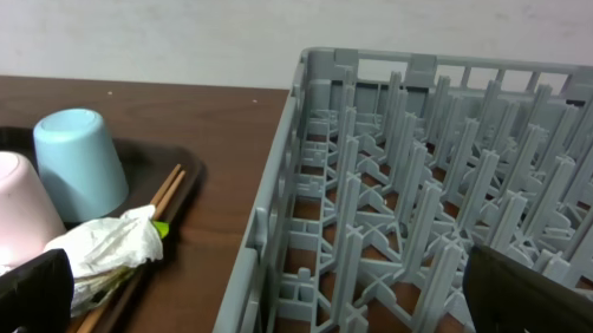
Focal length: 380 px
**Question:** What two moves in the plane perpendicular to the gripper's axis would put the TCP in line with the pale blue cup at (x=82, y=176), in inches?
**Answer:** 6.3 in left, 3.6 in down

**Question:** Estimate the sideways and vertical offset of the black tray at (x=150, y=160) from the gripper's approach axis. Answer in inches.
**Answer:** 5.3 in left, 5.0 in down

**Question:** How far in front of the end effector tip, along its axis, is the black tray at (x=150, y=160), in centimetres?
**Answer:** 30.7 cm

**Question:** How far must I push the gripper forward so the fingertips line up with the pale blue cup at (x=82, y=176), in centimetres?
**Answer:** 20.9 cm

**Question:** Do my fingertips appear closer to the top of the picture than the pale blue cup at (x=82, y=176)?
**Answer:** no

